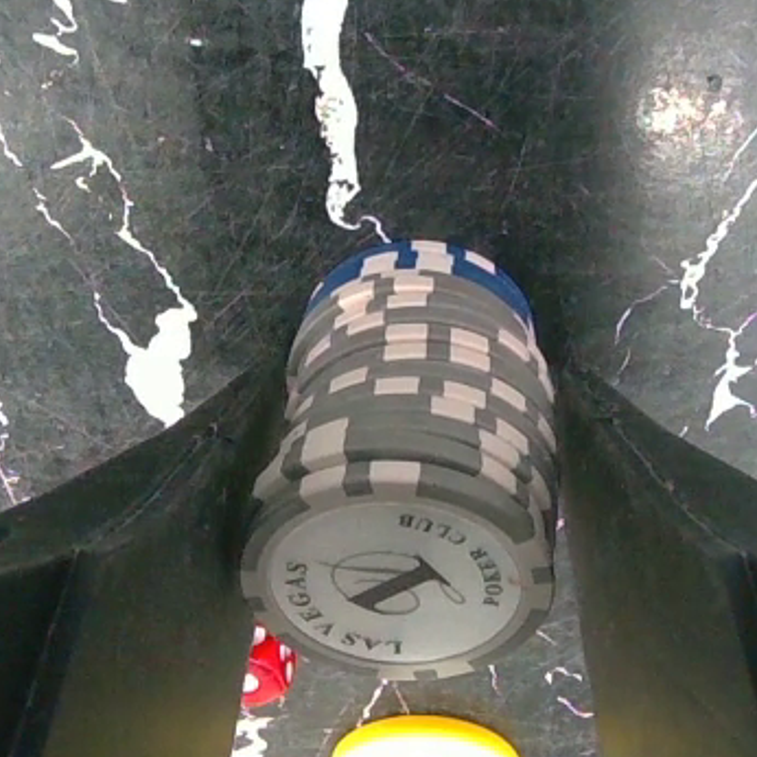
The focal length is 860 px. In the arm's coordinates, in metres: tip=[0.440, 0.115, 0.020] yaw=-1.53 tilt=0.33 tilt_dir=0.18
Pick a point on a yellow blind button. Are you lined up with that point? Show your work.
Yellow blind button: at (403, 751)
Where the gripper would land: (417, 383)
Offset right in the image ≈ -0.004 m
Offset up in the image ≈ -0.119 m
Image right, in the arm's axes = (cos(yaw), sin(yaw)) = (cos(-1.53), sin(-1.53)) = (0.041, -0.999)
Image up, in the arm's axes = (-sin(yaw), cos(yaw)) = (0.999, 0.041)
Move = offset right · image right + offset up · image up = -0.004 · (0.041, -0.999) + (-0.119) · (0.999, 0.041) = (-0.119, -0.001) m
Target = tip + move = (0.440, 0.115) + (-0.119, -0.001) = (0.321, 0.114) m
Distance to move = √((-0.119)² + (-0.001)²) = 0.119 m
Lined up (within 0.02 m)? 0.119 ≥ 0.02, so no
